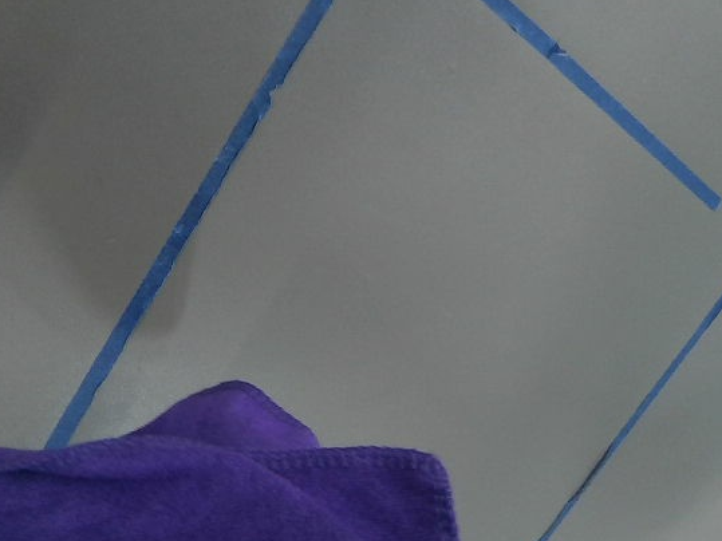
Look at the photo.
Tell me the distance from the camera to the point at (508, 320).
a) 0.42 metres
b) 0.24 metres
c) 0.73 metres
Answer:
a
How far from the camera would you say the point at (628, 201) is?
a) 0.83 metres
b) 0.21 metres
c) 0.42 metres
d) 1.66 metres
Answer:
c
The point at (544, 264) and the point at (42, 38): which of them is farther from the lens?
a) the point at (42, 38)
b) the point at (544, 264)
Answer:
b
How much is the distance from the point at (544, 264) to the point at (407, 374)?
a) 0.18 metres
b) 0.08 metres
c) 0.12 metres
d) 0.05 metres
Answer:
c
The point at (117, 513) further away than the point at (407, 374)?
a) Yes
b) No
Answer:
b
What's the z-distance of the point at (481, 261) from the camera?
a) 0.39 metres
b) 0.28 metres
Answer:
a
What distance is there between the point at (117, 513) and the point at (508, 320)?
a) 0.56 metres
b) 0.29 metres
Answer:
b
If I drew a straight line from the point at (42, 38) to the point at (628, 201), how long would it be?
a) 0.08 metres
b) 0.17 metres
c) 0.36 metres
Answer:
c
